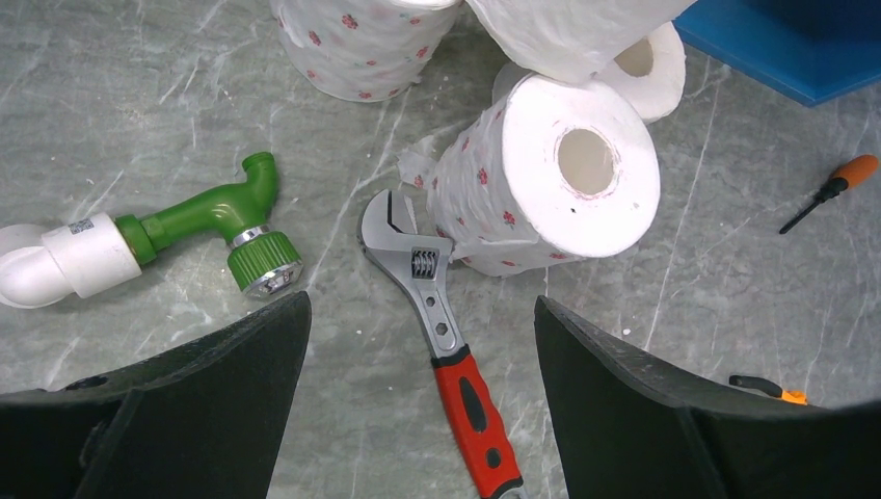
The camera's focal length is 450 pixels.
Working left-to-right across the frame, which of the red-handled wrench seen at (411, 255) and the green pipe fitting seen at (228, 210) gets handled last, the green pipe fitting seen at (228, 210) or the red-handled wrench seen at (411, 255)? The red-handled wrench
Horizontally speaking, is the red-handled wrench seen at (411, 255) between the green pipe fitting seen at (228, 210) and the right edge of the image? Yes
